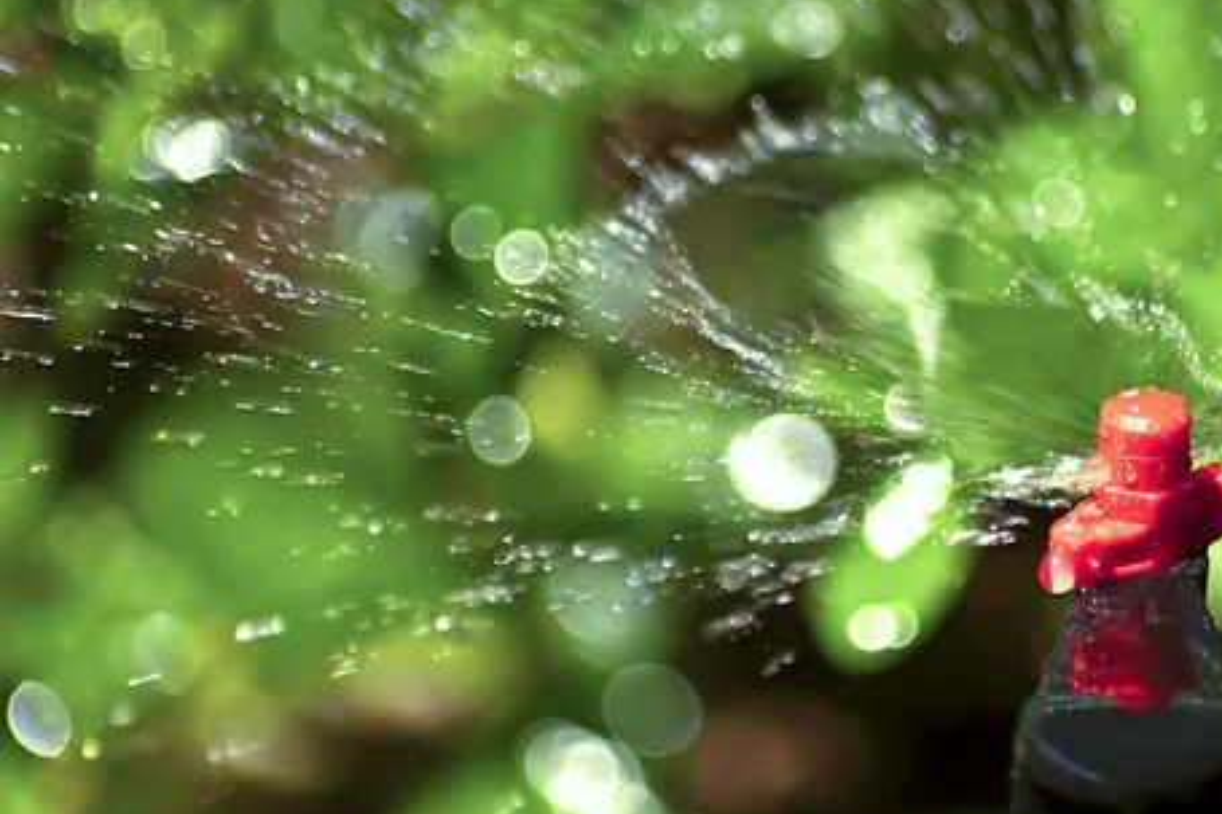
Operator: In this picture, how far from the camera is the red nozzle at pixel (1140, 498)?
1) 5.2 cm 2) 15.6 cm 3) 9.0 cm
Robot: 2)
